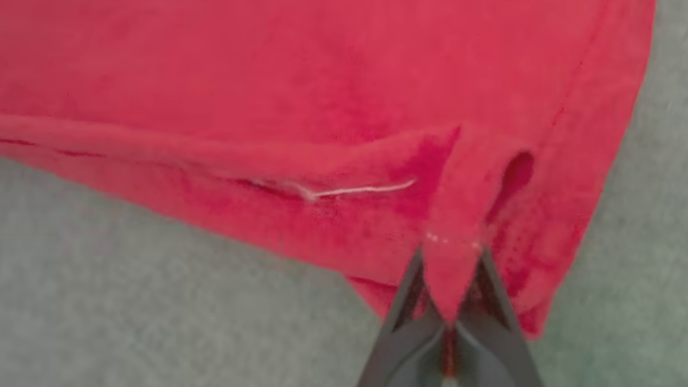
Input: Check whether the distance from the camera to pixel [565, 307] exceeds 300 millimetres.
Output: no
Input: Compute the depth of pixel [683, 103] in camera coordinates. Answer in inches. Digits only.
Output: 4.9
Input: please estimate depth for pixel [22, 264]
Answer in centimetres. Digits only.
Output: 16.9
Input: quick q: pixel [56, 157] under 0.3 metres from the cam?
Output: yes
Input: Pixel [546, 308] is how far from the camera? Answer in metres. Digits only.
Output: 0.115
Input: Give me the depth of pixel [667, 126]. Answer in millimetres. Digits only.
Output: 123
